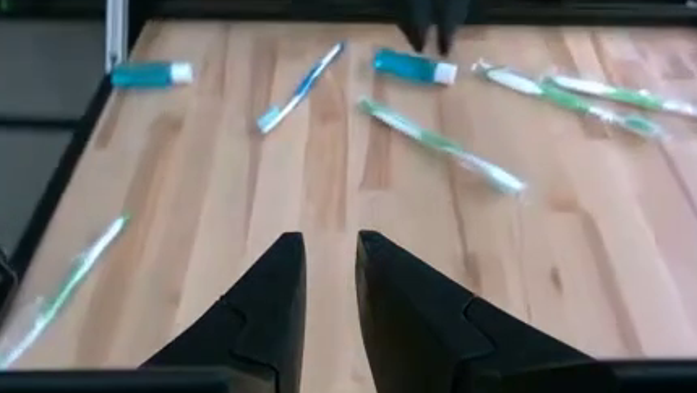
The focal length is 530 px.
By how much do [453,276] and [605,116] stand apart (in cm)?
26.8

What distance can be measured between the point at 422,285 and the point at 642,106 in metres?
0.603

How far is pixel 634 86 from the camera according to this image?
0.618 meters

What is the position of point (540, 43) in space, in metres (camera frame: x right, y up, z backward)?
(0.233, 0.188, -0.666)

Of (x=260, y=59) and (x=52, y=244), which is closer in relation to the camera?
(x=52, y=244)

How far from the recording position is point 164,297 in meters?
0.424

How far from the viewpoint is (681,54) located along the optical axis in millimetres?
663

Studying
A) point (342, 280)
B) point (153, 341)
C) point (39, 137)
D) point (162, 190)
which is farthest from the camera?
point (39, 137)

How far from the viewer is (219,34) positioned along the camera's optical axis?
0.662m

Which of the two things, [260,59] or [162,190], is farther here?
[260,59]

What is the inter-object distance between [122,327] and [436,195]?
298 mm

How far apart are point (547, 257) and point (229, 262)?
26.9 centimetres

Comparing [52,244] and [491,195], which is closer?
[52,244]

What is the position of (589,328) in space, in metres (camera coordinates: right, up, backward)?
(0.182, -0.100, -0.430)

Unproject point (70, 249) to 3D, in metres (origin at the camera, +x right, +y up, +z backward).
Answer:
(-0.247, -0.047, -0.446)

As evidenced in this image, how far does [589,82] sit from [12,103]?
6.328ft

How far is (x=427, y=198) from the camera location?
502 millimetres

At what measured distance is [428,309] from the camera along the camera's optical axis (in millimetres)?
75

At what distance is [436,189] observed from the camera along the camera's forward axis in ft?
1.674

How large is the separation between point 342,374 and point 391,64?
36.2cm

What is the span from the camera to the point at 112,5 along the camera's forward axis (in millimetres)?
604

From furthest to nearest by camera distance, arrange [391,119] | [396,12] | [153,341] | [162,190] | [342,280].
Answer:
[391,119] > [162,190] > [342,280] > [153,341] > [396,12]

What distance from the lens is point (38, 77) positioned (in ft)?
6.242
